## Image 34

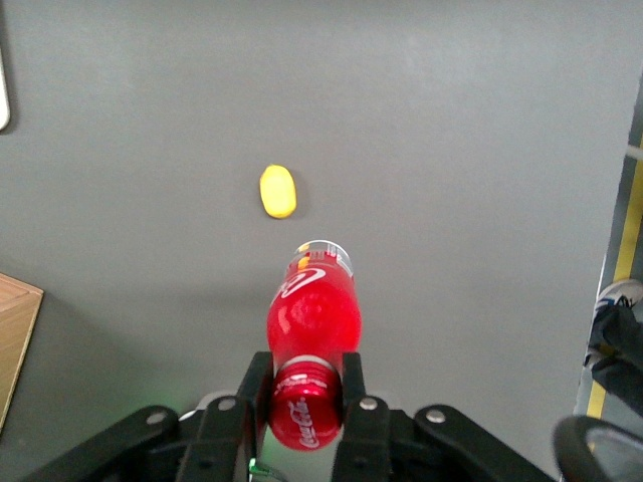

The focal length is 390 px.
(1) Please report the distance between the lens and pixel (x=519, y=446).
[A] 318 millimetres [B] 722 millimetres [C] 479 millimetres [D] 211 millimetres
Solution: B
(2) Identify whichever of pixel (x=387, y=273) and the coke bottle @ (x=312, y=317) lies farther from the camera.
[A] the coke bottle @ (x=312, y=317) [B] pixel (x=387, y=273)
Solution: B
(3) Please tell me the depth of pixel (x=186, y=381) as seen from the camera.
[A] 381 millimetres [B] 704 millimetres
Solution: B
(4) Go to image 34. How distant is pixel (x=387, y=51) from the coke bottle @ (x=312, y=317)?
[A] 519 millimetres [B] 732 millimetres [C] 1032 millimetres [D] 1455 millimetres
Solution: A
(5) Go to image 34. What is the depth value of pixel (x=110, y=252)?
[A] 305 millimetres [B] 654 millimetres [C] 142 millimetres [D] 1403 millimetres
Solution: B
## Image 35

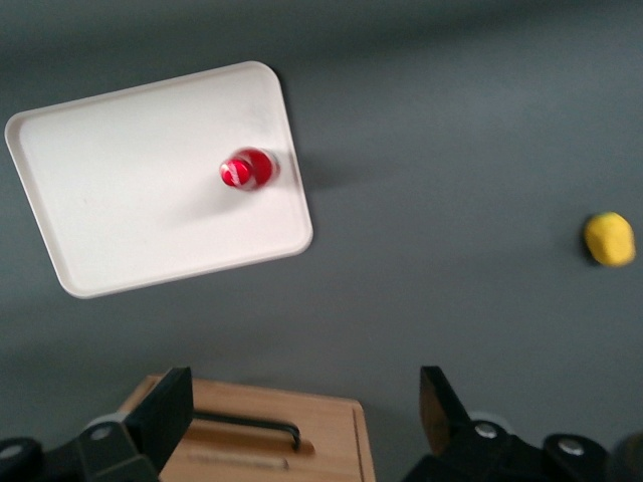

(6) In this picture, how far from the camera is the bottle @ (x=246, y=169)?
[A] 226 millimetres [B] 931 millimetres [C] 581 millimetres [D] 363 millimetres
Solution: D
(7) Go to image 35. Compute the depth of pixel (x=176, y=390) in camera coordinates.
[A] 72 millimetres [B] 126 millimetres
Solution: B
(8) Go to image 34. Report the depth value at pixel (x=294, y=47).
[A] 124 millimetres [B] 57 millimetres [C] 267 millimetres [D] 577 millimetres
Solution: D
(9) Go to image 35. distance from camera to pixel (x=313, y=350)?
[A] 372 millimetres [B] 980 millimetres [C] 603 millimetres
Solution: C
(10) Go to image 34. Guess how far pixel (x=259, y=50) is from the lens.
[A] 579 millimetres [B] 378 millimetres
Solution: A
